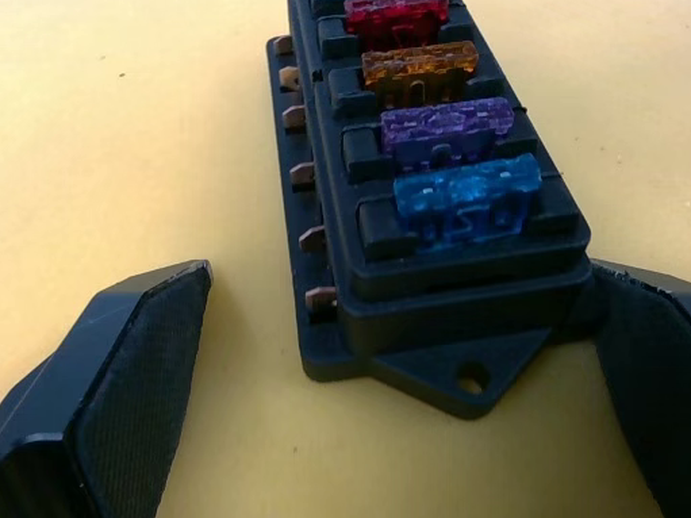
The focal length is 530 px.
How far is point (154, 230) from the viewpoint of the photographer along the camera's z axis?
117mm

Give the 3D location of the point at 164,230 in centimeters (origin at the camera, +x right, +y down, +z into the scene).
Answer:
(-4.0, -0.6, 11.7)

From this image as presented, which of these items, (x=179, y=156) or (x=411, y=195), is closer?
(x=411, y=195)

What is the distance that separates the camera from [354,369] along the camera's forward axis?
0.293 feet

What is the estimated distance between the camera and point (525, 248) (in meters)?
0.08

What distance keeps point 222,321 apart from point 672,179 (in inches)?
4.23

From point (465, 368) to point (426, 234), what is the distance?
0.078 feet

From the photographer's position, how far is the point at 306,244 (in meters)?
0.10

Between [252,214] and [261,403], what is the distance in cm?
4.4

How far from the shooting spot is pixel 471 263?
0.270 feet

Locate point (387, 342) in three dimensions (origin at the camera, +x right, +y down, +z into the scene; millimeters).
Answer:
(7, 13, 86)

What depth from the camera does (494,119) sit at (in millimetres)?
91

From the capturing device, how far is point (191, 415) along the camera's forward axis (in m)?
0.09

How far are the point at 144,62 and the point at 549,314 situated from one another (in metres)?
0.14

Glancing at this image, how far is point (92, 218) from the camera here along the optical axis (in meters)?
0.12

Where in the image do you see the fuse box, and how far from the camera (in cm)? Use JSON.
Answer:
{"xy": [432, 183], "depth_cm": 8.3}

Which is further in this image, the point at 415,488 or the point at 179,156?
the point at 179,156
